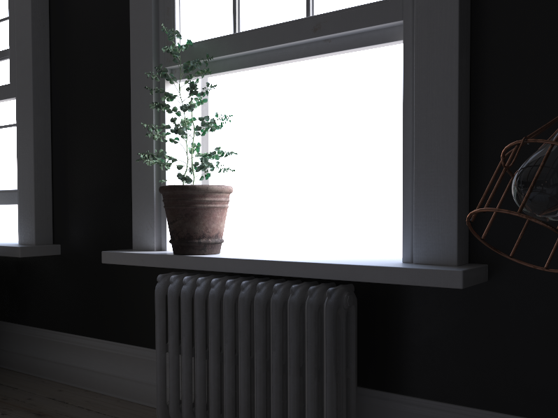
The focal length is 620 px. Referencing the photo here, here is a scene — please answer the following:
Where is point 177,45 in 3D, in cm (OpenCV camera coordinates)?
(-54, -87, 332)

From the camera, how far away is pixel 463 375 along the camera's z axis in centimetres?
253

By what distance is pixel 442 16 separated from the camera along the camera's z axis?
8.01 ft

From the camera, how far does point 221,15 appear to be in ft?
10.3

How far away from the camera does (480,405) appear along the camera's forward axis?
2487mm

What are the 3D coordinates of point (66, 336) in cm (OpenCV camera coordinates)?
(-140, 84, 402)

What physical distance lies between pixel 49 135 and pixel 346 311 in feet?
8.35

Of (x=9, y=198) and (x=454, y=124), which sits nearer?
(x=454, y=124)

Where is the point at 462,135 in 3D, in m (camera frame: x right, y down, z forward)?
(0.71, -0.28, 2.44)

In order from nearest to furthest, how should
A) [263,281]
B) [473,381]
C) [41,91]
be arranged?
[473,381]
[263,281]
[41,91]

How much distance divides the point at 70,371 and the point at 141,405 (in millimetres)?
688

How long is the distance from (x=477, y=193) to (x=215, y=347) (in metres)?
1.32

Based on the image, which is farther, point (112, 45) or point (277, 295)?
point (112, 45)

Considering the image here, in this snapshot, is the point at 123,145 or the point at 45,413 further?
the point at 123,145

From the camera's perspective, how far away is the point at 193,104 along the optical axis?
2943 millimetres

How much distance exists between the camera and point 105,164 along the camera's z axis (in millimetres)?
3796

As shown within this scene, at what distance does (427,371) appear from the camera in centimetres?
261

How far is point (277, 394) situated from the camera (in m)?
2.59

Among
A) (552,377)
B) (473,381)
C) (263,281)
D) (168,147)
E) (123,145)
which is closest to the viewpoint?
(552,377)

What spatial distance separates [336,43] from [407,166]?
2.20 ft

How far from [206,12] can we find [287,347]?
1739 millimetres

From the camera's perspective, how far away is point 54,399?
3.65m

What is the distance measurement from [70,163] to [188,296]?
5.22 feet
